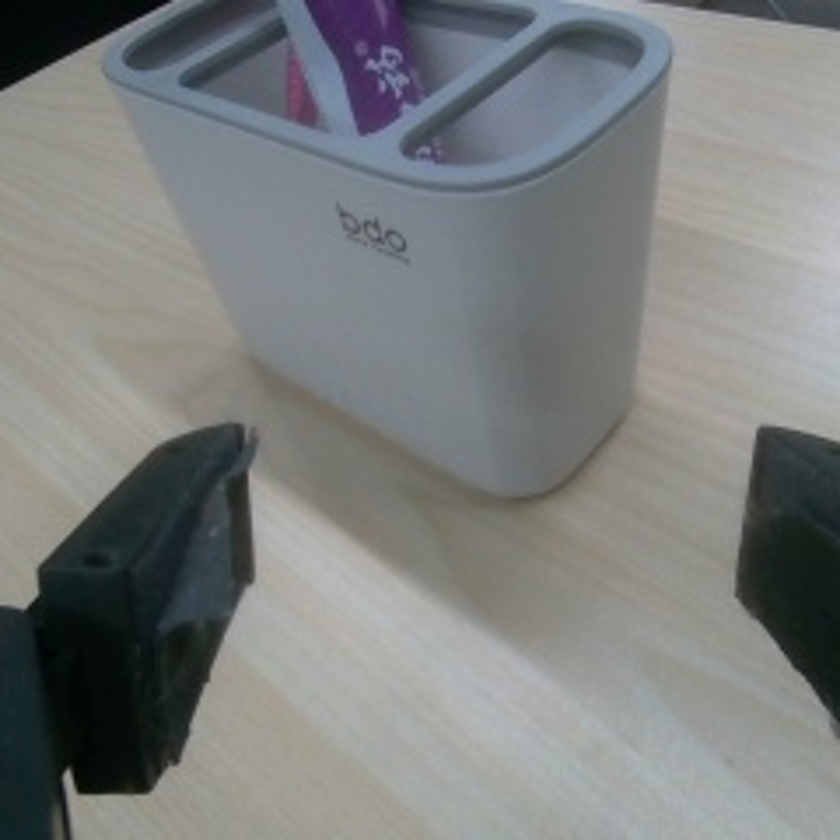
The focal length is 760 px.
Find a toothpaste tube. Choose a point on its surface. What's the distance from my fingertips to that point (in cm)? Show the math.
Where the fingertips would meet: at (485, 464), depth ≈ 11.2 cm
Toothpaste tube: at (348, 61), depth ≈ 20.3 cm
Ahead = object depth − fingertip depth = 20.3 − 11.2 = 9.1 cm
Right of the fingertips ≈ -2.9 cm
Down from the fingertips ≈ -10.2 cm
Straight-line distance = √(ahead² + right² + down²) = √(9.1² + (-2.9)² + (-10.2)²) = 14.0 cm
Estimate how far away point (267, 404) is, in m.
0.274
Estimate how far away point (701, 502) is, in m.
0.222
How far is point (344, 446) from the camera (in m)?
0.255
